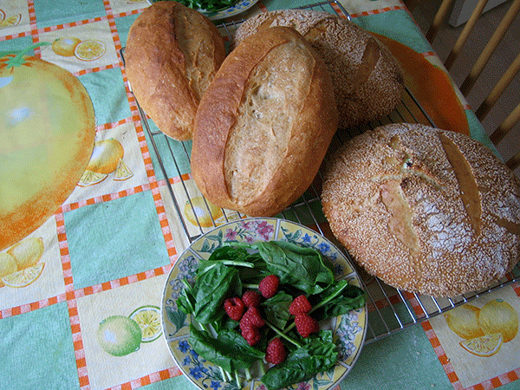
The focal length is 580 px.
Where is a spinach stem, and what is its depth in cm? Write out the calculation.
Pixel: (329, 298)
Opposite edges: (308, 313), (348, 284)
Apparent span = sqrt((348 - 308)^2 + (313 - 284)^2) = 49 px
True span: about 5.0 cm
Depth = focal length * true span / apparent span = 580 * 5.0 / 49 = 59.2 cm
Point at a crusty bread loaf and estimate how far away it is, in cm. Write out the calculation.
Pixel: (263, 124)
Opposite edges: (236, 209), (293, 30)
Apparent span = sqrt((293 - 236)^2 + (209 - 30)^2) = 188 px
True span: about 20.8 cm
Depth = focal length * true span / apparent span = 580 * 20.8 / 188 = 64.2 cm
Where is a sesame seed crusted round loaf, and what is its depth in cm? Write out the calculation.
Pixel: (343, 61)
Opposite edges: (270, 11), (397, 103)
Apparent span = sqrt((397 - 270)^2 + (103 - 11)^2) = 157 px
True span: about 19.5 cm
Depth = focal length * true span / apparent span = 580 * 19.5 / 157 = 72.0 cm
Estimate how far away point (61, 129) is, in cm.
77.1
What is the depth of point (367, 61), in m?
0.73
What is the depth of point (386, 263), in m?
0.62
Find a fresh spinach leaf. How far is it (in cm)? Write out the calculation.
Pixel: (296, 265)
Opposite edges: (253, 243), (331, 283)
Apparent span = sqrt((331 - 253)^2 + (283 - 243)^2) = 88 px
True span: about 9.0 cm
Depth = focal length * true span / apparent span = 580 * 9.0 / 88 = 59.3 cm
